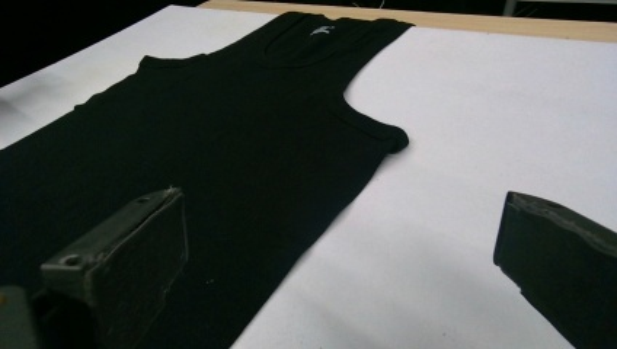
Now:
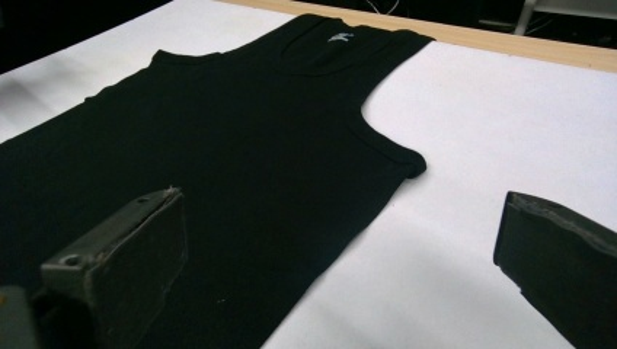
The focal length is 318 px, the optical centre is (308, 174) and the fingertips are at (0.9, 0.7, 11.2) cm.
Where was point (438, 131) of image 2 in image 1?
[419, 107]
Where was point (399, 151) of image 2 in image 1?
[381, 128]
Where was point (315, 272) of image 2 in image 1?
[302, 247]
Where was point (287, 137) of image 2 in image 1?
[272, 125]
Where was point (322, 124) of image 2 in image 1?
[305, 110]
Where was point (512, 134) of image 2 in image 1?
[494, 105]
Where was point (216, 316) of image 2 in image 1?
[204, 296]
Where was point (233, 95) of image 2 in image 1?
[219, 91]
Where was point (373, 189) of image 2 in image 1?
[356, 166]
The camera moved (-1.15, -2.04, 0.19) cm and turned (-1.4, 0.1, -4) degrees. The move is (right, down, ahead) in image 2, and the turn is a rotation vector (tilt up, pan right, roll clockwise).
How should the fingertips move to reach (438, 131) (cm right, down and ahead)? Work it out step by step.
In image 1: (419, 107)
Lens distortion: small
With the camera's turn undone = (419, 107) rotated by (1.4, -0.1, 4) degrees = (424, 107)
Disparity in y = 107 − 131 = -24 px
Pixels from centre = 107 − 174 = -67 px
Depth = (focal length × move down − pixels from centre × move ahead) ÷ disparity = (318 × (-2.04) − (-67) × 0.19) ÷ (-24) = (-648.72 − (-12.73)) ÷ (-24) = -635.99 ÷ (-24) = 26.5 cm
Right of the camera ≈ 11.0 cm
Down from the camera ≈ -3.6 cm
From the fingertips = (right, down, depth) − fingertips = (11.0, -3.6, 26.5) − (0.9, 0.7, 11.2) = (10.1, -4.3, 15.3) cm
Between the fingers? no
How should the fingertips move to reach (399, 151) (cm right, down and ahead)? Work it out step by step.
In image 1: (381, 128)
Lens distortion: small
With the camera's turn undone = (381, 128) rotated by (1.4, -0.1, 4) degrees = (384, 125)
Disparity in y = 125 − 151 = -26 px
Pixels from centre = 125 − 174 = -49 px
Depth = (focal length × move down − pixels from centre × move ahead) ÷ disparity = (318 × (-2.04) − (-49) × 0.19) ÷ (-26) = (-648.72 − (-9.31)) ÷ (-26) = -639.41 ÷ (-26) = 24.6 cm
Right of the camera = (x − centre x) × depth ÷ focal length = (399 − 308) × 24.6 ÷ 318 = 7.0 cm
Down from the camera = (y − centre y) × depth ÷ focal length = (151 − 174) × 24.6 ÷ 318 = -1.8 cm
From the fingertips = (right, down, depth) − fingertips = (7.0, -1.8, 24.6) − (0.9, 0.7, 11.2) = (6.1, -2.5, 13.4) cm
Between the fingers? no
